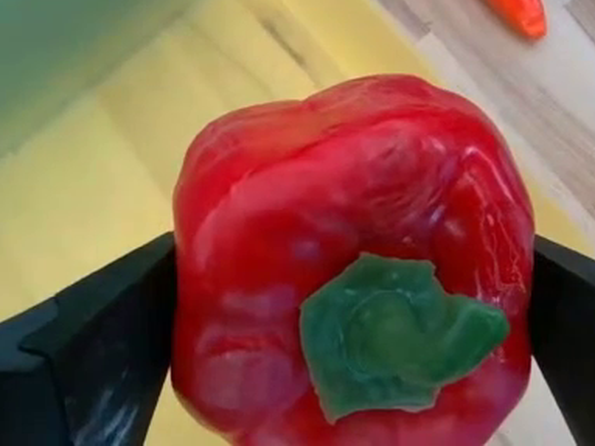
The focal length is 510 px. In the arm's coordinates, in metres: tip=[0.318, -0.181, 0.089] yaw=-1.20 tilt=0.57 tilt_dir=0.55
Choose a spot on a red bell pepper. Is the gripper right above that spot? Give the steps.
Red bell pepper: at (353, 255)
Spot straight below the gripper: (346, 254)
Gap right in the image ≈ 0.002 m
Gap up in the image ≈ -0.002 m
Image right, in the arm's axes = (cos(yaw), sin(yaw)) = (cos(-1.20), sin(-1.20)) = (0.362, -0.932)
Image up, in the arm's axes = (-sin(yaw), cos(yaw)) = (0.932, 0.362)
Move = gap right · image right + gap up · image up = 0.002 · (0.362, -0.932) + (-0.002) · (0.932, 0.362) = (-0.001, -0.003) m
New position = tip + move = (0.318, -0.181) + (-0.001, -0.003) = (0.317, -0.184) m
Length of the move = √((-0.001)² + (-0.003)²) = 0.003 m
Lined up (within 0.02 m)? 0.003 < 0.02, so yes
